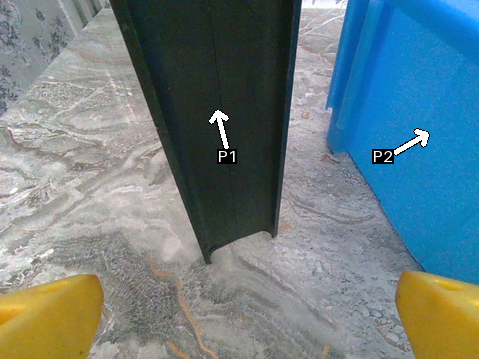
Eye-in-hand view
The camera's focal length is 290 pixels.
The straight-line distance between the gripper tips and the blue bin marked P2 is 3.9 inches.
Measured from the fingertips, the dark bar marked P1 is 2.2 inches away.
